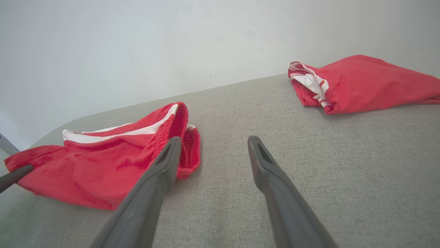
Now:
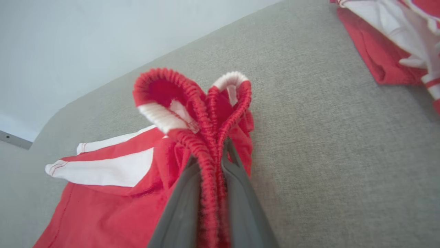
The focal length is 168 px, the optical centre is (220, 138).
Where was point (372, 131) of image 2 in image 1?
[299, 121]
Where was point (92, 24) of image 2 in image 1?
[135, 65]
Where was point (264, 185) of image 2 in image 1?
[245, 141]
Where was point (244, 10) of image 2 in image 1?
[241, 81]
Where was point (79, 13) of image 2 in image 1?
[129, 56]
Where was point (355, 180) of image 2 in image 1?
[290, 138]
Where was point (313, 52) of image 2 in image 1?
[277, 95]
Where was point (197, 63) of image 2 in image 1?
[209, 96]
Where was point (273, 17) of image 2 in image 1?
[258, 82]
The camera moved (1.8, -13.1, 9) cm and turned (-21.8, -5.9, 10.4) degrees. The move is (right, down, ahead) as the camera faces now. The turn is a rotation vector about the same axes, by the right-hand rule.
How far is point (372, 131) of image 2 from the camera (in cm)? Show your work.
Match in image 1: (299, 121)
Lens distortion: too large to triangulate
Depth ≈ 11.8 cm
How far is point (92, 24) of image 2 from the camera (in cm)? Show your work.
Match in image 1: (135, 65)
Lens distortion: too large to triangulate
Depth ≈ 43.7 cm
